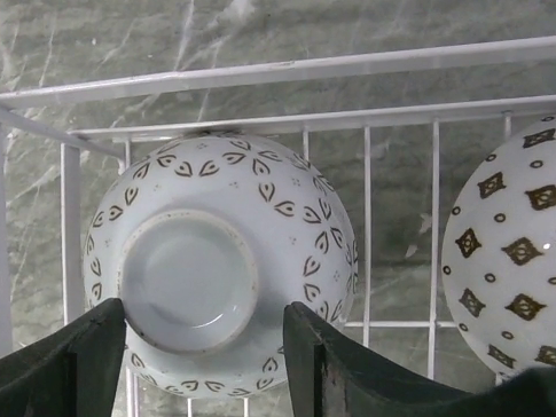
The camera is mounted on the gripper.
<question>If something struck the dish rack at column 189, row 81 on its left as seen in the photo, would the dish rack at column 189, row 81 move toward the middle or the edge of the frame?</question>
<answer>The middle</answer>
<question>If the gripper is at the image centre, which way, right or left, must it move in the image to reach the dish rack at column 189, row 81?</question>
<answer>Left</answer>
